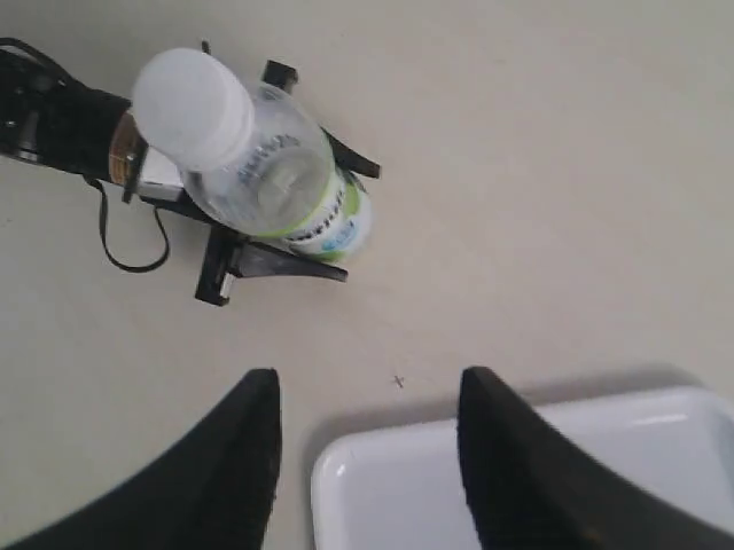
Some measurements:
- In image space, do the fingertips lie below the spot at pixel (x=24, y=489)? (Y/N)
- N.
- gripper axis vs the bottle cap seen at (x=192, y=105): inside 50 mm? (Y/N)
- N.
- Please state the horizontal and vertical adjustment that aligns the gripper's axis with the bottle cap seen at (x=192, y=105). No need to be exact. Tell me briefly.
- Shift 62 mm left and 52 mm up.
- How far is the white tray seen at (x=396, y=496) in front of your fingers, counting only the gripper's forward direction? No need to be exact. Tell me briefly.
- 184 mm forward.
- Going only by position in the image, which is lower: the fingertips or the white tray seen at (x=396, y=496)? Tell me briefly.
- In the image, the white tray seen at (x=396, y=496) appears lower than the fingertips.
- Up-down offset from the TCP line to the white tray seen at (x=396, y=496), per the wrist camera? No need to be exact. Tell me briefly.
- The white tray seen at (x=396, y=496) is 197 mm down.
